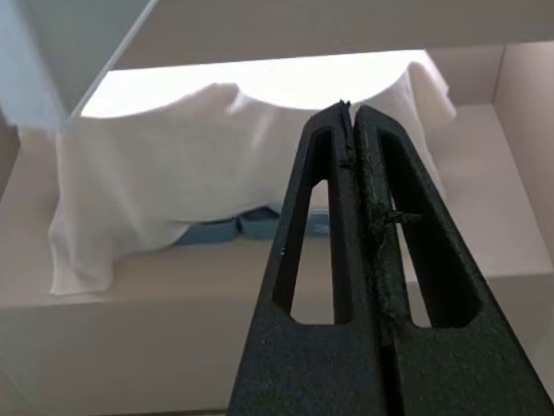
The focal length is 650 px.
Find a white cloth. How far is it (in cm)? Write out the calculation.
Position in the image: (178, 147)
Opposite edges: (60, 196), (440, 75)
Apparent size = √((440 − 60)² + (196 − 75)²) = 399 px
Physical size ≈ 51.9 cm
Distance from the camera = focal length × physical size ÷ apparent size = 650 × 51.9 ÷ 399 = 84.5 cm
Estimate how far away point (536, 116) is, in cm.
90.4
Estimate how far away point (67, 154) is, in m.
0.81
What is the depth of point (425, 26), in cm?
57.2
